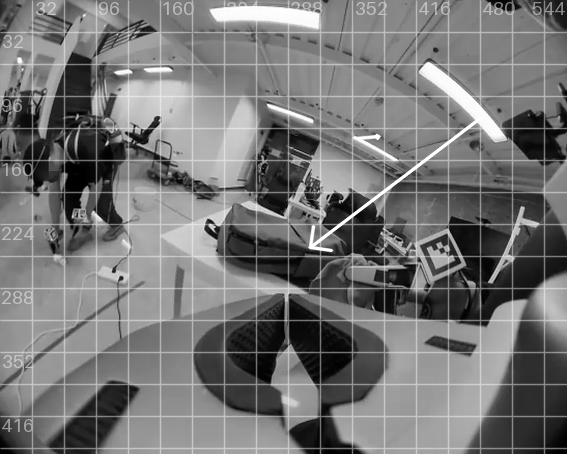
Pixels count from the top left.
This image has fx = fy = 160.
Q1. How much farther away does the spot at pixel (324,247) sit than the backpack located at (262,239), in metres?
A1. Roughly 0.07 m.

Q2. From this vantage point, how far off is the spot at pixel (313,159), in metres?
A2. Roughly 4.90 m.

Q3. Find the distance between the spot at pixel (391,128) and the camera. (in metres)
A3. Roughly 2.50 m.

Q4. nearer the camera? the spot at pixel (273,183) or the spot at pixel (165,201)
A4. The spot at pixel (165,201).

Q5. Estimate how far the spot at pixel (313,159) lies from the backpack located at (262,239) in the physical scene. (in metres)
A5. Roughly 5.13 m.

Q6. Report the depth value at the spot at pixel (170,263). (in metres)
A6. Roughly 1.23 m.

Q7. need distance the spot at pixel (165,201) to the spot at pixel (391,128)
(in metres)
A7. Roughly 4.46 m.

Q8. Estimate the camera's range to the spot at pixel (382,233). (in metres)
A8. Roughly 3.53 m.

